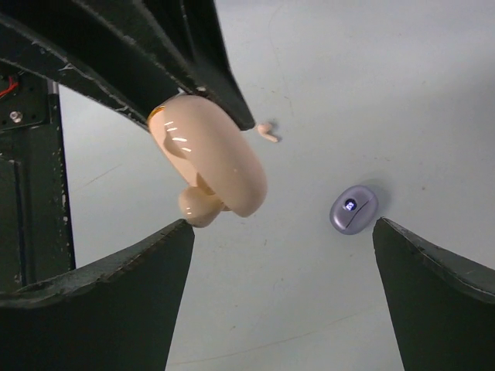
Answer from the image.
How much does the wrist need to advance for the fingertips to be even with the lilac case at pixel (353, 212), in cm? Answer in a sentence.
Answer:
Counting only the direction the gripper points, the lilac case at pixel (353, 212) is ahead of the jaw tips by 14.7 cm.
